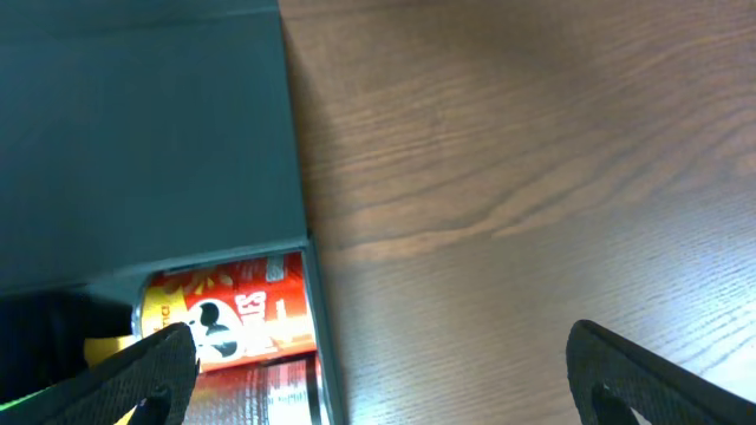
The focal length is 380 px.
gripper tip distance to the lid at <150, 184> ... 18.8 cm.
required lateral move for the metal-ended can at <238, 300> ... Left.
TCP approach distance the metal-ended can at <238, 300> ... 10.9 cm.
